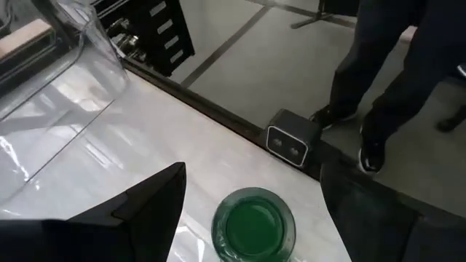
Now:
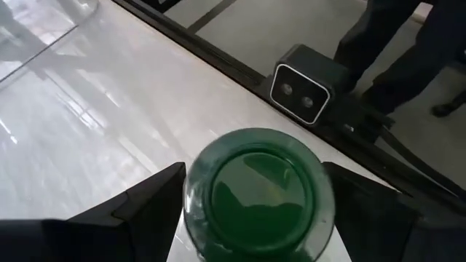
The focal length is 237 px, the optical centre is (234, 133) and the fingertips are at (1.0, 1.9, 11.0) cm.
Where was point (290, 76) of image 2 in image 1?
[278, 134]
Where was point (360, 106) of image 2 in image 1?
[336, 150]
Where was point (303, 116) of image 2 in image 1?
[293, 160]
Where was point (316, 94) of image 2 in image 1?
[299, 146]
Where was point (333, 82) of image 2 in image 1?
[309, 138]
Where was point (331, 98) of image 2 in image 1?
[309, 149]
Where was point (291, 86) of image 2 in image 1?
[280, 140]
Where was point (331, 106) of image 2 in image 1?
[312, 153]
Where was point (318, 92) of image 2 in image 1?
[300, 145]
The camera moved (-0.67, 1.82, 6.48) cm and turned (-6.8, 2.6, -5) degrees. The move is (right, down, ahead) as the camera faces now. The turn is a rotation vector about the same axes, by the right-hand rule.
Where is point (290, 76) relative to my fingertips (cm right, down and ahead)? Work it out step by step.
Same point in image 1: (278, 134)
Lens distortion: small
With the camera's turn undone = (278, 134) rotated by (6.8, -2.6, 5) degrees = (268, 109)
Disparity in y = 109 − 76 = 33 px
Pixels from centre = 109 − 133 = -24 px
Depth = (focal length × move down − pixels from centre × move ahead) ÷ disparity = (237 × 1.82 − (-24) × 6.48) ÷ 33 = (431.34 − (-155.52)) ÷ 33 = 586.86 ÷ 33 = 17.8 cm
Right of the camera = (x − centre x) × depth ÷ focal length = (290 − 234) × 17.8 ÷ 237 = 4.2 cm
Down from the camera = (y − centre y) × depth ÷ focal length = (76 − 133) × 17.8 ÷ 237 = -4.3 cm
Offset = (right, down, depth) − fingertips = (4.2, -4.3, 17.8) − (1.0, 1.9, 11.0) = (3.2, -6.2, 6.8) cm
Would closing now pinch that exact spot? no
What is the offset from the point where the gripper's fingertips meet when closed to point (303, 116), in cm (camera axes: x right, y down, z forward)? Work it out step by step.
Same point in image 1: (293, 160)
Lens distortion: small
With the camera's turn undone = (293, 160) rotated by (6.8, -2.6, 5) degrees = (280, 136)
Disparity in x = 280 − 303 = -23 px
Pixels from centre = 280 − 234 = 46 px
Depth = (focal length × move right − pixels from centre × move ahead) ÷ disparity = (237 × (-0.67) − 46 × 6.48) ÷ (-23) = (-158.79 − 298.08) ÷ (-23) = -456.87 ÷ (-23) = 19.9 cm
Right of the camera = (x − centre x) × depth ÷ focal length = (303 − 234) × 19.9 ÷ 237 = 5.8 cm
Down from the camera = (y − centre y) × depth ÷ focal length = (116 − 133) × 19.9 ÷ 237 = -1.4 cm
Offset = (right, down, depth) − fingertips = (5.8, -1.4, 19.9) − (1.0, 1.9, 11.0) = (4.8, -3.3, 8.9) cm
Would closing now pinch that exact spot? no
